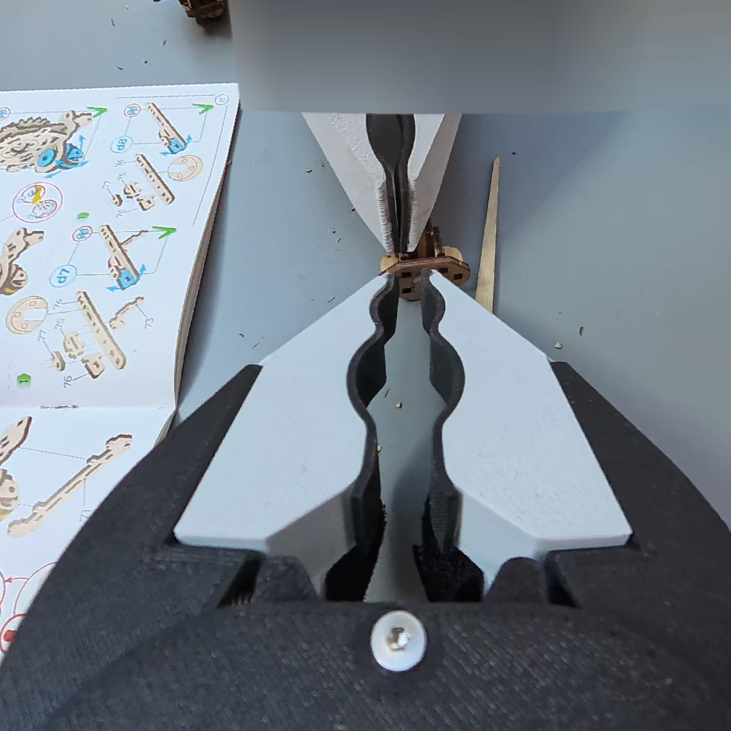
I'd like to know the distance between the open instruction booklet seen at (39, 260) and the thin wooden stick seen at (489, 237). 17.6 cm
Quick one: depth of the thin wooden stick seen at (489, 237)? 17.1 cm
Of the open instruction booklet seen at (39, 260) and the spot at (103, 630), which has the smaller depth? The spot at (103, 630)
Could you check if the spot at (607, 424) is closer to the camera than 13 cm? Yes
